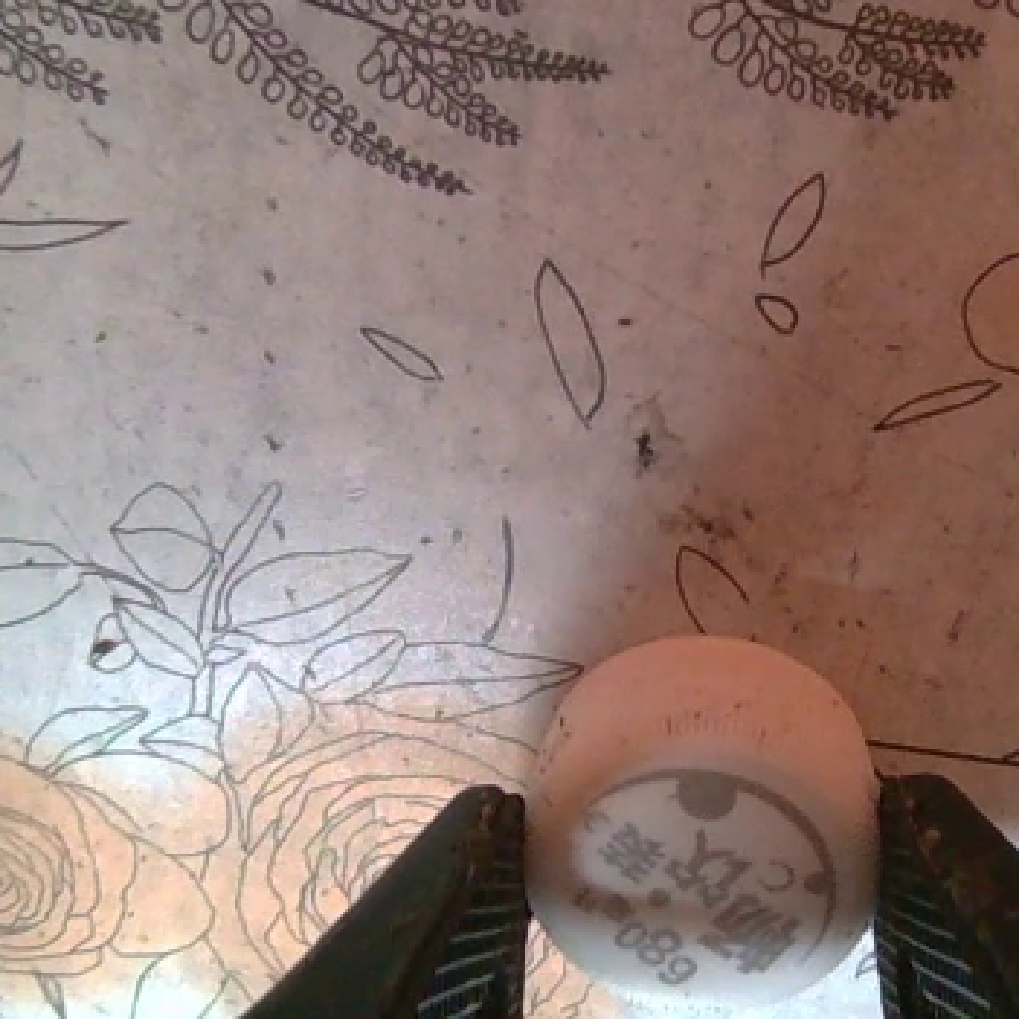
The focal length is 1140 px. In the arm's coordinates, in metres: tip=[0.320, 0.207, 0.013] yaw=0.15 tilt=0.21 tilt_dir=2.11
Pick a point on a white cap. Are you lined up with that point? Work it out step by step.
White cap: pixel (704, 854)
Spot straight below the gripper: (704, 836)
Offset right in the picture ≈ 0.000 m
Offset up in the picture ≈ 0.003 m
Picture right, in the arm's axes = (cos(yaw), sin(yaw)) = (cos(0.15), sin(0.15)) = (0.989, 0.149)
Picture up, in the arm's axes = (-sin(yaw), cos(yaw)) = (-0.149, 0.989)
Move = offset right × picture right + offset up × picture up = 0.000 × (0.989, 0.149) + 0.003 × (-0.149, 0.989) = (0.000, 0.003) m
Target = tip + move = (0.320, 0.207) + (0.000, 0.003) = (0.320, 0.210) m
Length of the move = √(0.000² + 0.003²) = 0.003 m
Lined up (within 0.02 m)? 0.003 < 0.02, so yes
